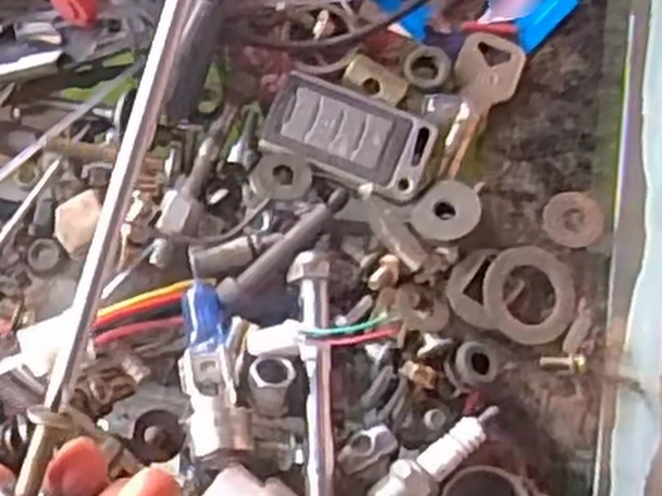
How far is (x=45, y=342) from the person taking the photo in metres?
0.288

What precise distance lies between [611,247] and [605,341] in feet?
0.112

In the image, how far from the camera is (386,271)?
0.315 metres

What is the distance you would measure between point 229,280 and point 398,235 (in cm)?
6.0

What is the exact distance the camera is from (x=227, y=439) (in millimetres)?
273

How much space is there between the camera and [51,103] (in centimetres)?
31.7

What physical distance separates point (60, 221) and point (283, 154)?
3.17 inches

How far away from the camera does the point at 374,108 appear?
324mm

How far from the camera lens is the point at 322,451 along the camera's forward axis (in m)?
0.294

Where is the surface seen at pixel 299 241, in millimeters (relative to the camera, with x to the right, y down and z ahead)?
(-11, -2, 310)

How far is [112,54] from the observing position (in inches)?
12.64

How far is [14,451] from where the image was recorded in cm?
27.8

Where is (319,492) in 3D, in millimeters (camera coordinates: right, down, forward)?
(-4, 77, 290)

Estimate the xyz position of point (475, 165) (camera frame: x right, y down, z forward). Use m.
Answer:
(0.051, -0.030, 0.333)

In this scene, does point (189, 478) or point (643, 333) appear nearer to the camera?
point (189, 478)

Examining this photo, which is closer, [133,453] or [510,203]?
[133,453]

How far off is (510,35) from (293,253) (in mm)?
117

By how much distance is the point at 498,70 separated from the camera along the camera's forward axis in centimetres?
33.7

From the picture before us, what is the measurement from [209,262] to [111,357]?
46 mm

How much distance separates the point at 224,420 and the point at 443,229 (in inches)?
3.94
